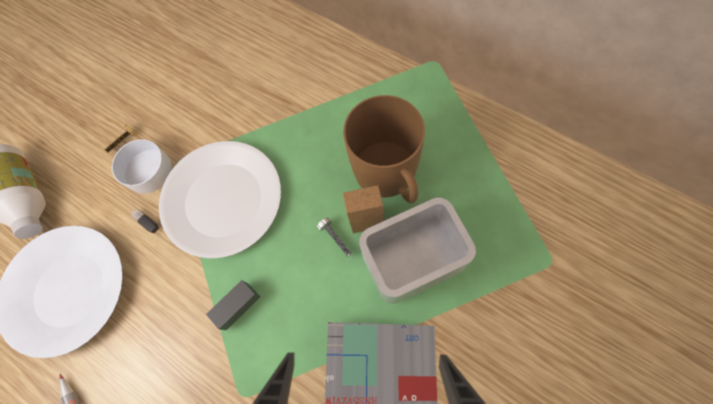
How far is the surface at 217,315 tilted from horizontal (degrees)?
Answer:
0°
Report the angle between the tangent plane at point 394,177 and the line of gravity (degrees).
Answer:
1°
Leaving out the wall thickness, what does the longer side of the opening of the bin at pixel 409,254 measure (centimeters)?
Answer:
9.8 cm
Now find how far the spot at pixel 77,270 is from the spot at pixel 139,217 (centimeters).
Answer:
10.2 cm
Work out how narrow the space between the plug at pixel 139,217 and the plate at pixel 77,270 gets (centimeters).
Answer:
3.9 cm
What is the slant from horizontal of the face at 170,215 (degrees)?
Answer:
24°
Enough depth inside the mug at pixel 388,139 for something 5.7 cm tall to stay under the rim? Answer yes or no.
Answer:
Yes
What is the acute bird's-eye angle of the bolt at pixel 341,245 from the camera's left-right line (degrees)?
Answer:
51°
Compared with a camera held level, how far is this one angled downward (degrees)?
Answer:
70°
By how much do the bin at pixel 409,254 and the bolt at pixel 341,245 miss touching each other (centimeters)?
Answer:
1.3 cm
